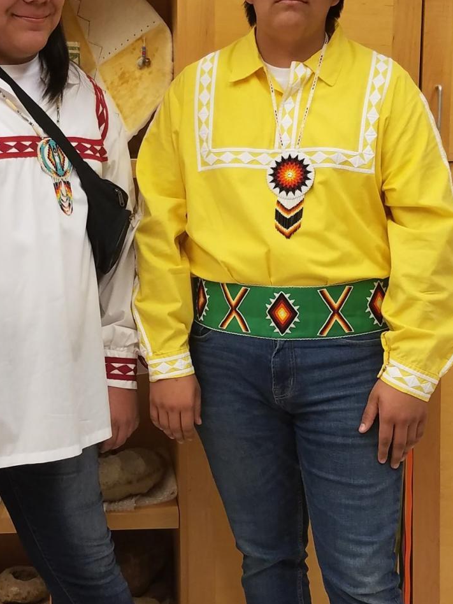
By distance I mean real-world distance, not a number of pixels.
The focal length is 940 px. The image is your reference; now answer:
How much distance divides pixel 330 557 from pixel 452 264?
539 mm

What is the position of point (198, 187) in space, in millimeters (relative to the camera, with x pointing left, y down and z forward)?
(49, -200, 1654)

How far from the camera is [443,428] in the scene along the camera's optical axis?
2.09m

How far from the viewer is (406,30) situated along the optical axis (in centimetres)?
198

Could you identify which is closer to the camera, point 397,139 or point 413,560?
point 397,139

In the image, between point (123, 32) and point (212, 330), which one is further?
point (123, 32)

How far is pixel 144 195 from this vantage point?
1717mm

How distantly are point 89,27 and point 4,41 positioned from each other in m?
0.59

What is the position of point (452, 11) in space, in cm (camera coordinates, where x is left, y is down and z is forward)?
(-46, -60, 198)

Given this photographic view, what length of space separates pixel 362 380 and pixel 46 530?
0.64 meters

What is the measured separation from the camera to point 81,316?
1604mm

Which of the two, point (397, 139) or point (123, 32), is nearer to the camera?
point (397, 139)

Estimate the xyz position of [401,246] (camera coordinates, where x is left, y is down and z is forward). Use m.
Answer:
(-0.29, -0.09, 1.57)

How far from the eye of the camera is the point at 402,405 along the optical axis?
155 centimetres

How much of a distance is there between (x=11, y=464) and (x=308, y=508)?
54 centimetres

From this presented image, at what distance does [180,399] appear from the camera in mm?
1664

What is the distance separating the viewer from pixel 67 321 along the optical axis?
1562 millimetres

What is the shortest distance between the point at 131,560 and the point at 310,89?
122 centimetres

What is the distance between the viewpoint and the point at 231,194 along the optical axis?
161 centimetres

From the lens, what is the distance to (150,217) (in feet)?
5.58

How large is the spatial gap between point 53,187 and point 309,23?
50 centimetres
